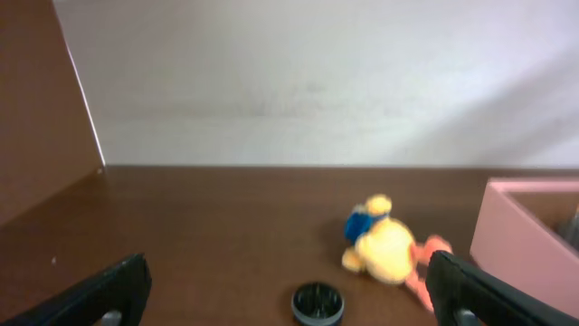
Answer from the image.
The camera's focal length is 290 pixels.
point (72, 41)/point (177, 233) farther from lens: point (72, 41)
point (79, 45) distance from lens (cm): 60.0
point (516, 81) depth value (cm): 52.8
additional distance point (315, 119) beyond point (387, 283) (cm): 26.4
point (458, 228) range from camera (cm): 42.3
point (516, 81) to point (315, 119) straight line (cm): 37.1
